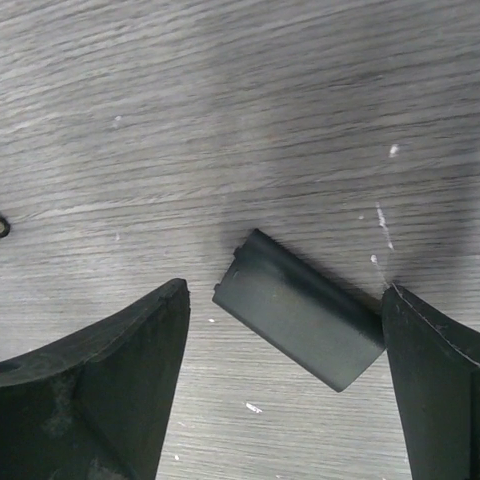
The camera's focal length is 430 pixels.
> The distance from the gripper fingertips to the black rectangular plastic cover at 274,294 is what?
Approximately 1.1 centimeters.
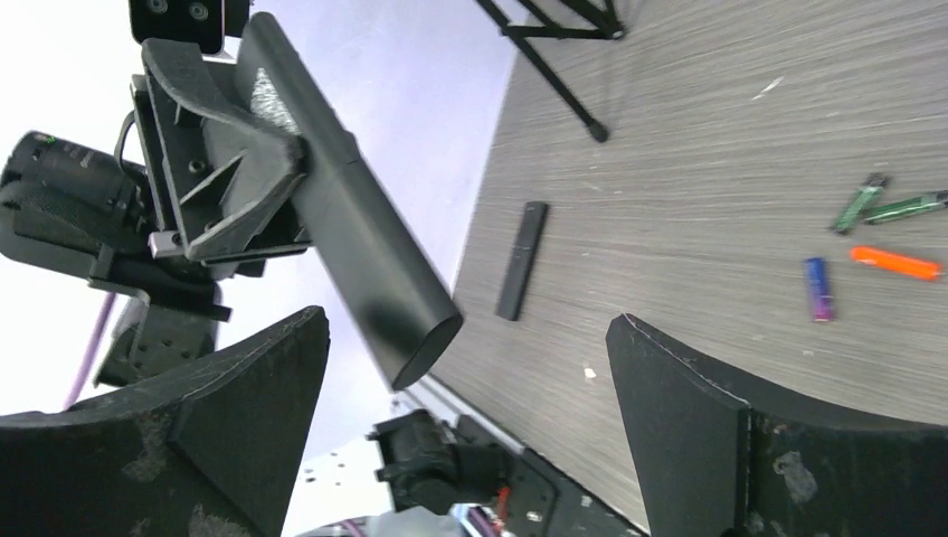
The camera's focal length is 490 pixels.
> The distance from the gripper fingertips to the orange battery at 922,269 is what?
Approximately 28.8 centimeters.
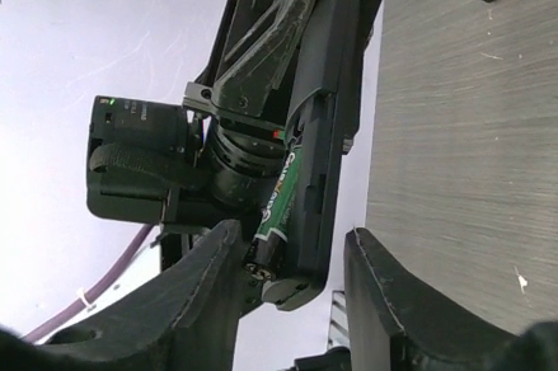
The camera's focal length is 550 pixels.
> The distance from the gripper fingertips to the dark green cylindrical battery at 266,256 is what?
Approximately 0.9 centimeters.
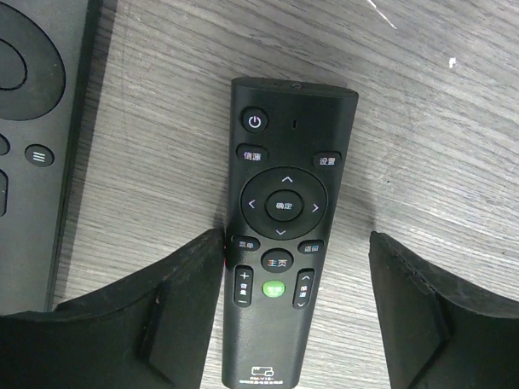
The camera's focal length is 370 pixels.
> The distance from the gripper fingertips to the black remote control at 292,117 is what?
Approximately 5.6 centimeters.
